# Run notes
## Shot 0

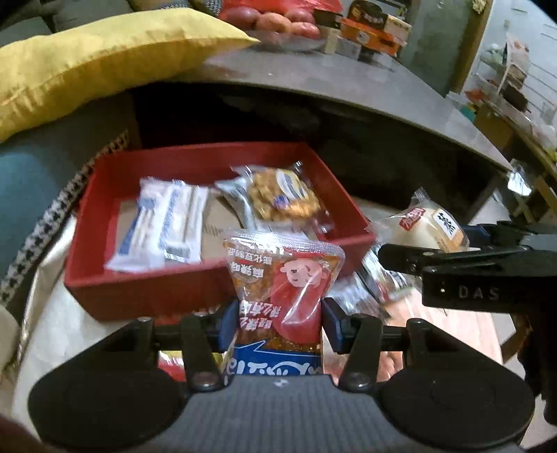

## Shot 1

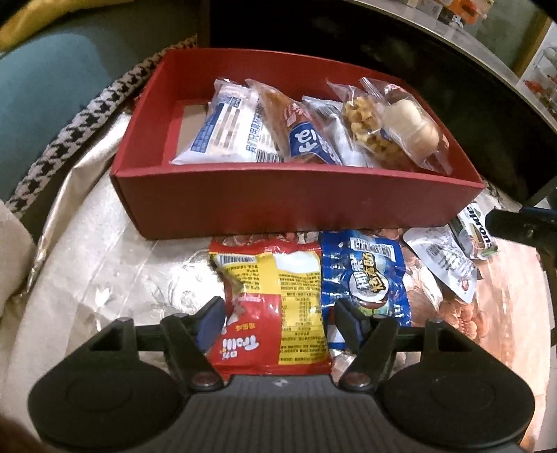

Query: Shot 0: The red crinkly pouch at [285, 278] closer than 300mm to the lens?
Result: Yes
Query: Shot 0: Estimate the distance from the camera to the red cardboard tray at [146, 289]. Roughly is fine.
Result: It's about 182mm away.
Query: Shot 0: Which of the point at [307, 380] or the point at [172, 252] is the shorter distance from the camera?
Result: Should be the point at [307, 380].
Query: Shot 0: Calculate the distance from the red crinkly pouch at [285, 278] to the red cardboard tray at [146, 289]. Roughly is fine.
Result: 116mm or so.
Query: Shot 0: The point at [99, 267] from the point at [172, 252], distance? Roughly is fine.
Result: roughly 87mm
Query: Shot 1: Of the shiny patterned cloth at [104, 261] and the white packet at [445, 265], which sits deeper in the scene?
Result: The farther one is the white packet.
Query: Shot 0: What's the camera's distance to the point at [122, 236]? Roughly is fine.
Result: Somewhere near 264mm.
